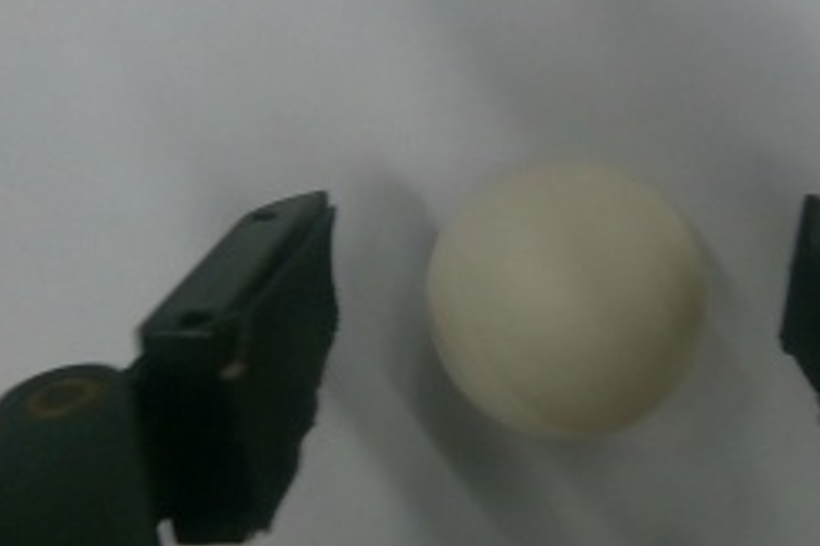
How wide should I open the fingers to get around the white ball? 0.040 m
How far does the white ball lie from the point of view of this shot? 0.096 m
